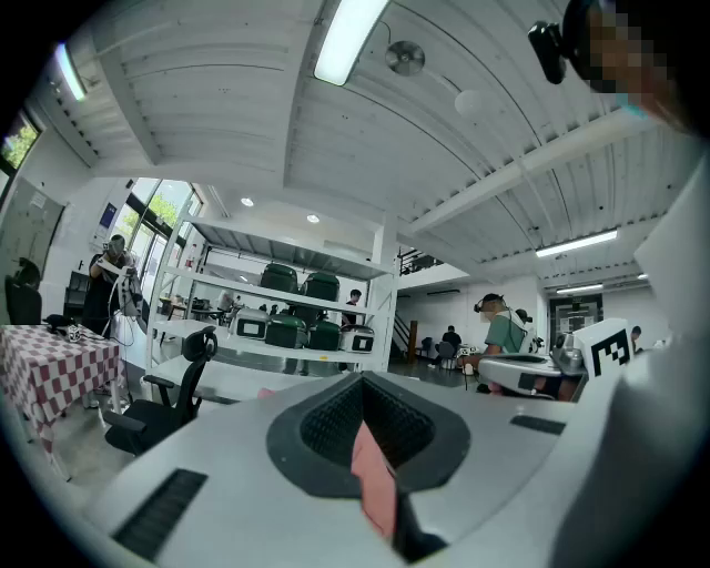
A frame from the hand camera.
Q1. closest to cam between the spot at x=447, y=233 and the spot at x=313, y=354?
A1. the spot at x=313, y=354

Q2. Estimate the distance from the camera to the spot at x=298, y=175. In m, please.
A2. 1.70m

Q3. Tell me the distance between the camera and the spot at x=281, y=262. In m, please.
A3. 1.71m

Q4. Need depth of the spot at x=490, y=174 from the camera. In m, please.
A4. 1.19m

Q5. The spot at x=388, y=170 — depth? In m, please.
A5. 1.50m

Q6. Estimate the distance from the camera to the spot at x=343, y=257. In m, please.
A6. 1.37m

